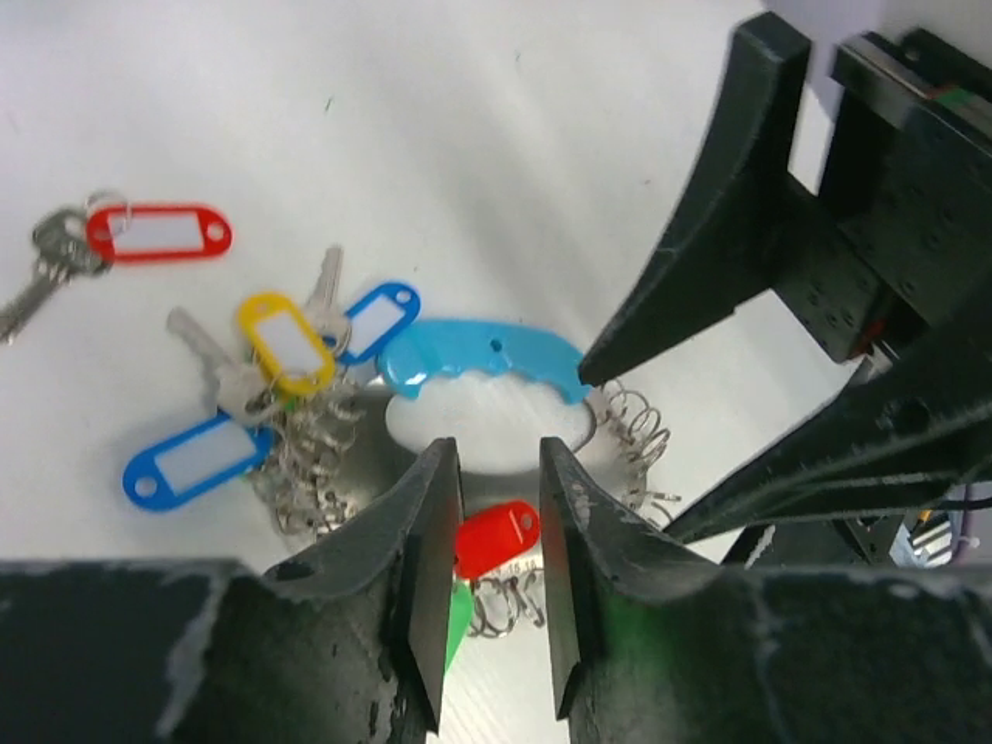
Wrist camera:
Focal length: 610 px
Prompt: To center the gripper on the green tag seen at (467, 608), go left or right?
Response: left

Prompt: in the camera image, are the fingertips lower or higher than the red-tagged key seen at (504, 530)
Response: higher

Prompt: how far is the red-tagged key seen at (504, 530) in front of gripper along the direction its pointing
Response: 3.0 cm

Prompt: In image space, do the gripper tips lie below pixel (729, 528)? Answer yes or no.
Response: no

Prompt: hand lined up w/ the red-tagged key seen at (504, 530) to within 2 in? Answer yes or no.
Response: no

